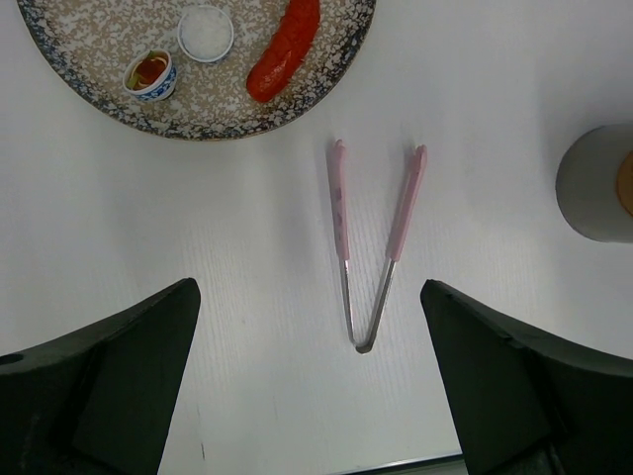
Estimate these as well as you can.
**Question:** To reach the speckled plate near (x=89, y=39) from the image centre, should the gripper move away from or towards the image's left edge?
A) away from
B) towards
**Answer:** B)

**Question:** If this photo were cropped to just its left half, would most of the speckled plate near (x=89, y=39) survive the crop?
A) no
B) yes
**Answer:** B)

